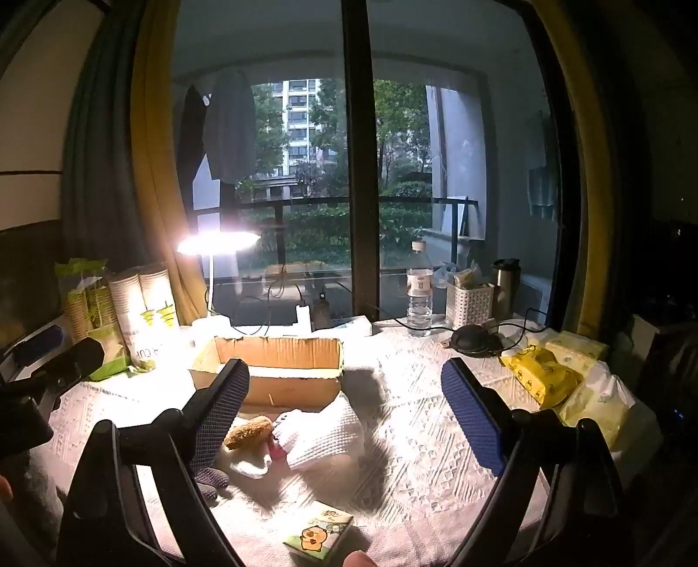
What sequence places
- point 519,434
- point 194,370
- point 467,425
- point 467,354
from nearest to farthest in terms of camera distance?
point 519,434, point 467,425, point 194,370, point 467,354

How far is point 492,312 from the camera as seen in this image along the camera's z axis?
61.7 centimetres

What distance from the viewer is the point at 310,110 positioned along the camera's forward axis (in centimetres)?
70.4

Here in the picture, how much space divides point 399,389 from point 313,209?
1.876ft

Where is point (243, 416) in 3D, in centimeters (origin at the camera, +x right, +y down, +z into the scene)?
(-16.3, 21.0, 36.8)

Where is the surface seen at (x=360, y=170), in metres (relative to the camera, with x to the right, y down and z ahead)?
(0.040, -0.303, 0.670)

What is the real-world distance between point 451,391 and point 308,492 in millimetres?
253

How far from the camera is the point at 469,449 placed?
283 mm

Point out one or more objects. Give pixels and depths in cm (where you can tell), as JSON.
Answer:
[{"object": "brown sponge-like toy", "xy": [249, 432], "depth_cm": 27.7}, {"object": "lit desk lamp", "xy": [218, 241], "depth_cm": 42.6}, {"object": "small green tissue pack", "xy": [321, 534]}, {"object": "water bottle", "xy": [420, 287]}, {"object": "white folded cloth", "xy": [325, 434], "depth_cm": 27.7}, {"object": "dark grey glove", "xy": [210, 478], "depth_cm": 22.9}]

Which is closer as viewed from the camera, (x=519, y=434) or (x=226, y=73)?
(x=519, y=434)

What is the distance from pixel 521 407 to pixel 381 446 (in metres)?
0.241

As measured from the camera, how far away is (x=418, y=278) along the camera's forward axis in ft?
1.918

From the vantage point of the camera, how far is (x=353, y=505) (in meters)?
0.223

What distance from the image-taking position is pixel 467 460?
0.873 feet

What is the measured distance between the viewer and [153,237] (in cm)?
53.7

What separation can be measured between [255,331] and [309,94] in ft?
2.399

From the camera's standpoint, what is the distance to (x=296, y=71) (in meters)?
0.685

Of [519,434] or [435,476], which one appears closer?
[519,434]
